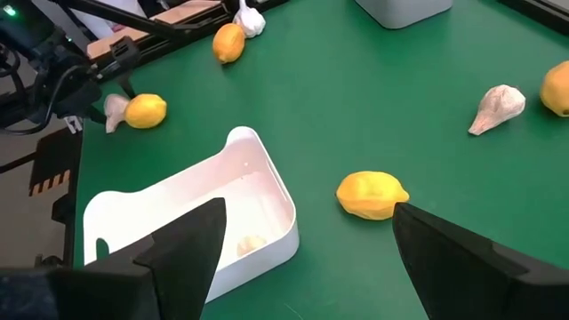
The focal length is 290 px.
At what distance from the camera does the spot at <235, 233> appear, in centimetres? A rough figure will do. 33 centimetres
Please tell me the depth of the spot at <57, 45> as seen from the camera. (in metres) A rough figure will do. 0.37 metres
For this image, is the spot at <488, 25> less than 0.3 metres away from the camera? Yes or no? no
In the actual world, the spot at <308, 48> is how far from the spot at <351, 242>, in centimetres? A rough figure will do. 34 centimetres
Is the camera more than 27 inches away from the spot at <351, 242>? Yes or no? no
